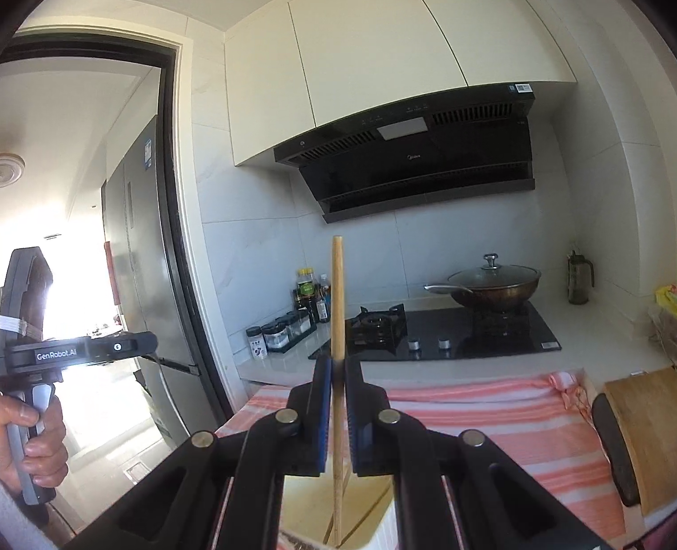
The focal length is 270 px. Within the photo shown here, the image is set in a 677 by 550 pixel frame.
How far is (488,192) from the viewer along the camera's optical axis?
2.857ft

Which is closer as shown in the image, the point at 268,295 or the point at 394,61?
the point at 394,61

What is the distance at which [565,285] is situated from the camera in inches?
32.86

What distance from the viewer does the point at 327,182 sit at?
40.71 inches

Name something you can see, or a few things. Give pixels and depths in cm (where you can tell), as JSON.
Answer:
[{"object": "wooden chopstick", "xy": [337, 302], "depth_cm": 13.6}, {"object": "striped cloth", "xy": [496, 409], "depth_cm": 45.5}, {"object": "wooden board", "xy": [652, 427]}, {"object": "hob", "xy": [452, 333]}, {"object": "grey fridge", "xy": [141, 271], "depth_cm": 99.6}, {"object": "cream bin", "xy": [376, 547]}]

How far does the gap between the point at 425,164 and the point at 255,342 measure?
2.824 ft

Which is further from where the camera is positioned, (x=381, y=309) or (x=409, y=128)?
(x=381, y=309)

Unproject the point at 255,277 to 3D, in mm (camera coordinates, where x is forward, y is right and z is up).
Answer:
(1017, -319, -7)

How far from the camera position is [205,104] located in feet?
2.699

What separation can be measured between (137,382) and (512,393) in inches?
83.70

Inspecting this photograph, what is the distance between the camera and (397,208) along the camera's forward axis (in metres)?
1.050

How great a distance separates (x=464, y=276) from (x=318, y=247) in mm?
721

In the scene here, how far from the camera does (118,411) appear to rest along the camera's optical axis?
2159 mm

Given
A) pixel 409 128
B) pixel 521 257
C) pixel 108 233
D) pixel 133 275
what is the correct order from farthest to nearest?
pixel 108 233, pixel 133 275, pixel 521 257, pixel 409 128

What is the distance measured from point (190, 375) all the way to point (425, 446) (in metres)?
1.125

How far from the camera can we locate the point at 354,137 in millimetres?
816

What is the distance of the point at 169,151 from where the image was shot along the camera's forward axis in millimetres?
731

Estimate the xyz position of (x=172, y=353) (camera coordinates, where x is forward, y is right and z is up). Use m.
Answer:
(0.981, -0.715, -0.329)
